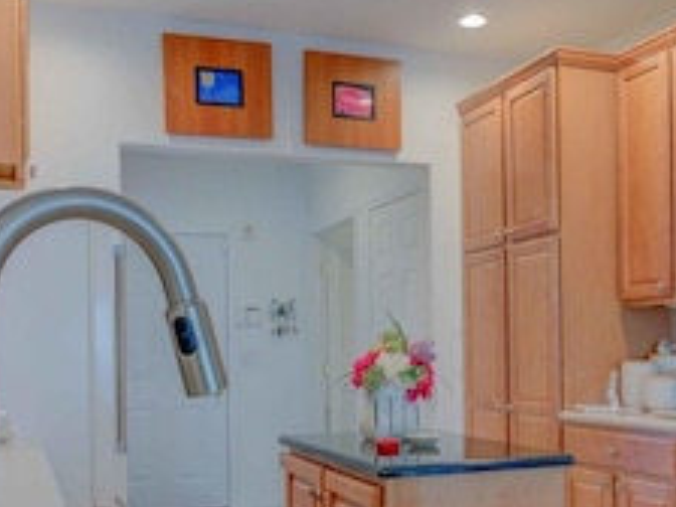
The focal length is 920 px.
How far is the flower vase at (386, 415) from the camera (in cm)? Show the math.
Endpoints: (358, 412), (421, 412)
True size ≈ 22.2 cm
Apparent size = 421 - 358 = 63 px
Depth = focal length · true size / apparent size = 920 · 22.2 / 63 = 324.2 cm
